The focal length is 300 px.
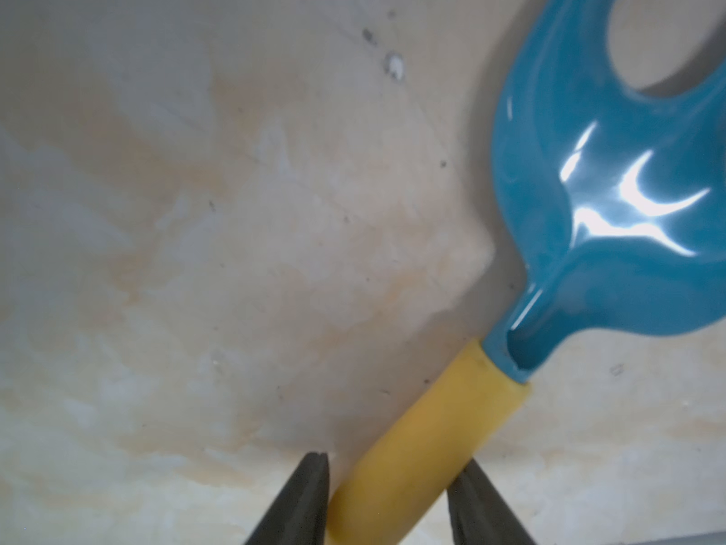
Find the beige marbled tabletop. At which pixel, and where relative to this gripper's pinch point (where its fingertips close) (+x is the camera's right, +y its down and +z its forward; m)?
[215,235], offset (-0.041, -0.063, -0.015)

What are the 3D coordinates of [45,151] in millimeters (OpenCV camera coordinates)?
(-73, -26, 75)

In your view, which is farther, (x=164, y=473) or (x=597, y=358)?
(x=164, y=473)

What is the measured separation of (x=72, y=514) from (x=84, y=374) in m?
0.072

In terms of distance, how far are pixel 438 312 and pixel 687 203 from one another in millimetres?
55

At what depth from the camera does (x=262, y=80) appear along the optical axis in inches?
2.55

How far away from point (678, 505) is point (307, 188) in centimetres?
14.6

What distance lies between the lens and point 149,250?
8.1 cm

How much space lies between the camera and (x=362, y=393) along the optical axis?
0.286ft

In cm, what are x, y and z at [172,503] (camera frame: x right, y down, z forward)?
(-7.1, 8.1, 11.4)

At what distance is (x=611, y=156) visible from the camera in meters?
0.059

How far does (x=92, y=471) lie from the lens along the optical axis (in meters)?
0.113

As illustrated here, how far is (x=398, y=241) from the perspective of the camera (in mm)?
72

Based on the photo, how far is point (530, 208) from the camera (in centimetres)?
6.3

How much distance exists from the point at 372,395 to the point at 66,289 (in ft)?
0.292

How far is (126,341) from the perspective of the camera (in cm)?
9.1
